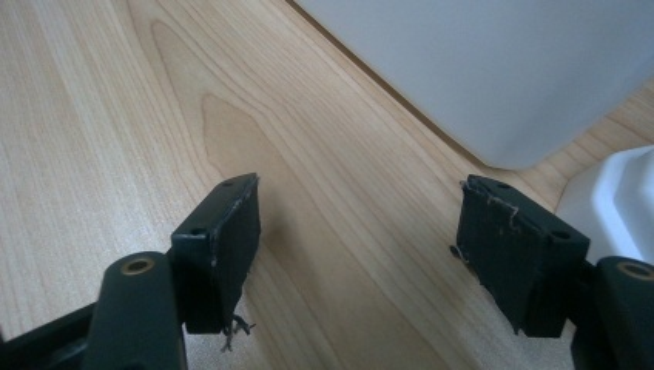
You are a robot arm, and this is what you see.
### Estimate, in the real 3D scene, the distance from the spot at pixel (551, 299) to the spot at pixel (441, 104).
6.9 centimeters

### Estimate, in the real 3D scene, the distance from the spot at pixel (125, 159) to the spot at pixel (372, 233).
9.2 centimeters

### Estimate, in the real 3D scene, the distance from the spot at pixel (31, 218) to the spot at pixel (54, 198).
0.9 centimeters

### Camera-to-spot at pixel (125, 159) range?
12.1 centimeters

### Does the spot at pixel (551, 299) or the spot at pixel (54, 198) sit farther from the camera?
The spot at pixel (54, 198)

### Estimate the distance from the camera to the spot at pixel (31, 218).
11.0 centimeters

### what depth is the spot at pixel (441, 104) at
11.3 centimeters

